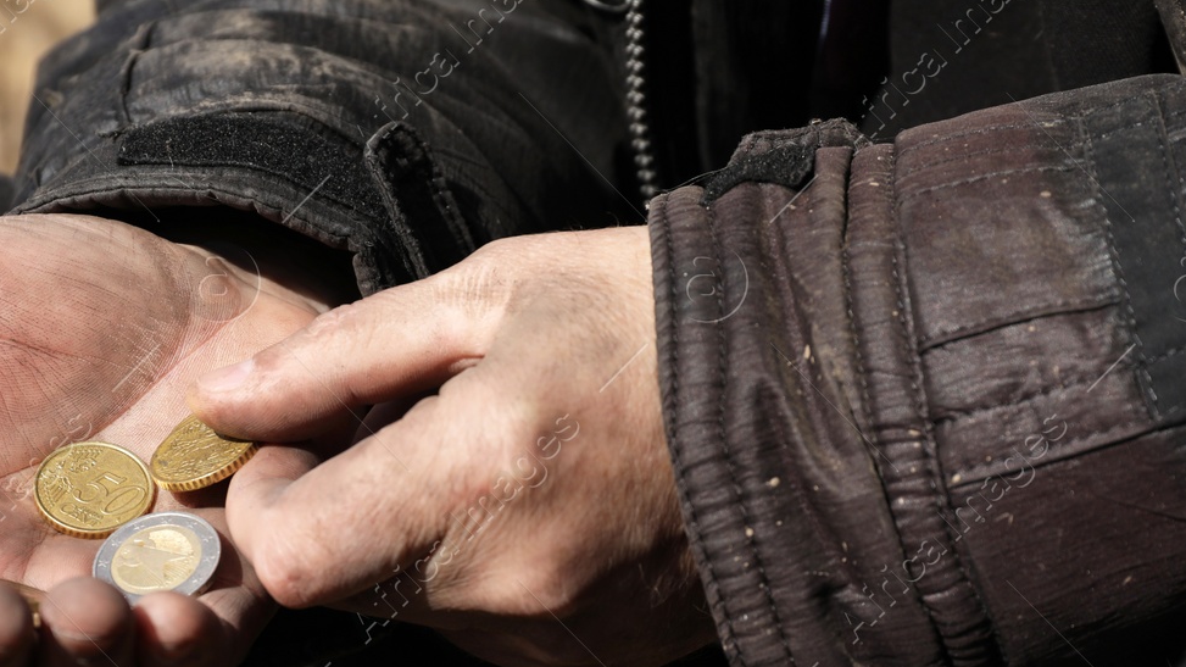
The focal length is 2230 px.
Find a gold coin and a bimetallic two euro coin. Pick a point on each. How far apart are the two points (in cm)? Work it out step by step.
Gold coin: pixel (93, 489), depth ≈ 46.5 cm
Bimetallic two euro coin: pixel (160, 555), depth ≈ 43.9 cm
Difference across the image ≈ 2.2 cm
Depth difference = 46.5 - 43.9 = 2.6 cm
Straight-line distance = √(difference across the image² + depth difference²) = √(2.2² + 2.6²) = 3.4 cm
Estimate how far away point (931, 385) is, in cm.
38.9
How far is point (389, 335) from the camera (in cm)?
42.7
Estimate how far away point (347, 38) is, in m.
0.53
